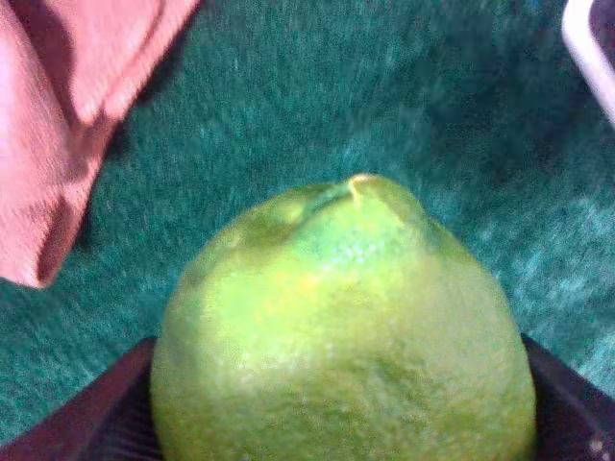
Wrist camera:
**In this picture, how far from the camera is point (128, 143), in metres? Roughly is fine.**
0.26m

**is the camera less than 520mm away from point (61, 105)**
yes

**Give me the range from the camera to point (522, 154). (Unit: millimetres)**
255mm

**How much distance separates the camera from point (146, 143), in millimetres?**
257mm

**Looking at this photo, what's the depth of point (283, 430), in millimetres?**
76mm

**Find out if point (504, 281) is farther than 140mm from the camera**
yes

